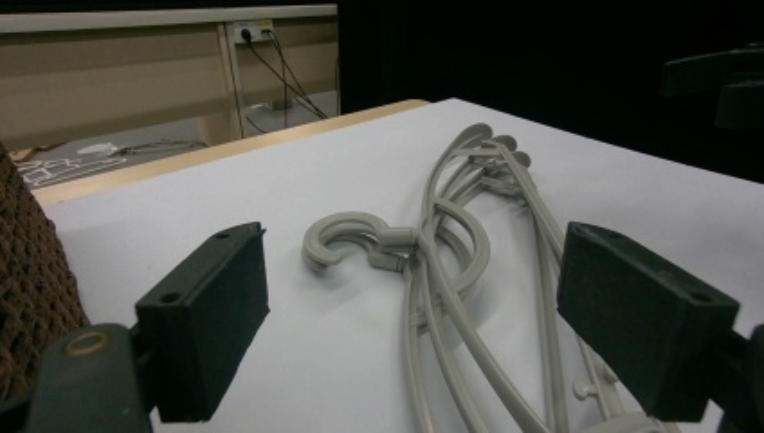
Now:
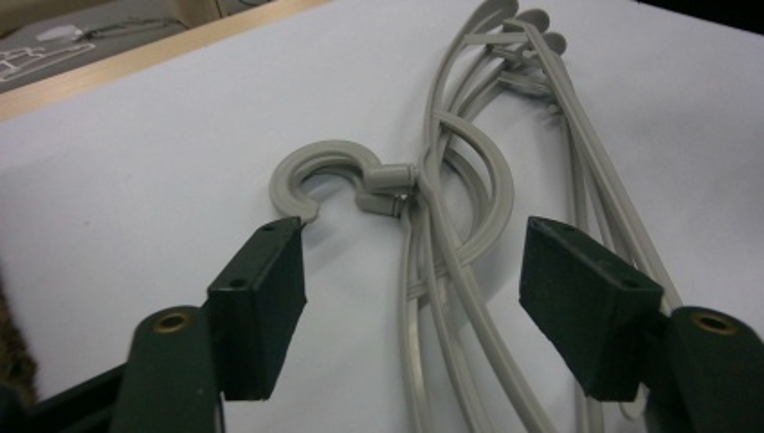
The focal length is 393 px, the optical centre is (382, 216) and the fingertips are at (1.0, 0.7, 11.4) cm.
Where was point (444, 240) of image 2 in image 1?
[438, 280]
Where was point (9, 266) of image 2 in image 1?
[86, 294]
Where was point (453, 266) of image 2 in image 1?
[446, 296]
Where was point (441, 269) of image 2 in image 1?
[436, 300]
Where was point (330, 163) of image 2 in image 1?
[348, 231]
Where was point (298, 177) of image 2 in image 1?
[323, 239]
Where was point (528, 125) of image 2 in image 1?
[503, 214]
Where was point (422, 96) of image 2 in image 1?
[419, 191]
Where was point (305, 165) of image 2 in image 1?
[329, 229]
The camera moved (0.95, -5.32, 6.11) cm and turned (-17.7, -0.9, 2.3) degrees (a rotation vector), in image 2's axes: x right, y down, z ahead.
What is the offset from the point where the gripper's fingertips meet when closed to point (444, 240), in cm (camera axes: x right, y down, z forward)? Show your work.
In image 1: (438, 280)
Lens distortion: small
Corrected for the turn = (438, 280) rotated by (17.7, 0.9, -2.3) degrees = (444, 155)
Shift in y = 155 - 240 = -85 px
Pixels from centre = 155 - 216 = -61 px
Depth = (focal length · move down - pixels from centre · move ahead) / shift = (393 · (-5.32) - (-61) · 6.11) / (-85) = (-2090.76 - (-372.71)) / (-85) = -1718.05 / (-85) = 20.2 cm
Right of the camera = (x - centre x) · depth / focal length = (444 - 382) · 20.2 / 393 = 3.2 cm
Down from the camera = (y - centre y) · depth / focal length = (240 - 216) · 20.2 / 393 = 1.2 cm
From the fingertips = (right, down, depth) - fingertips = (3.2, 1.2, 20.2) - (1.0, 0.7, 11.4) = (2.2, 0.5, 8.8) cm
Between the fingers? no
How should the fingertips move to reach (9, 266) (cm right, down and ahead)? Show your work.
In image 1: (86, 294)
Lens distortion: small
Corrected for the turn = (86, 294) rotated by (17.7, 0.9, -2.3) degrees = (101, 183)
Shift in x = 101 - 9 = 92 px
Pixels from centre = 101 - 382 = -281 px
Depth = (focal length · move right - pixels from centre · move ahead) / shift = (393 · 0.95 - (-281) · 6.11) / 92 = (373.35 - (-1716.91)) / 92 = 2090.26 / 92 = 22.7 cm
Right of the camera ≈ -21.7 cm
Down from the camera ≈ 2.9 cm
From the fingertips = (right, down, depth) - fingertips = (-21.7, 2.9, 22.7) - (1.0, 0.7, 11.4) = (-22.7, 2.2, 11.3) cm
Between the fingers? no
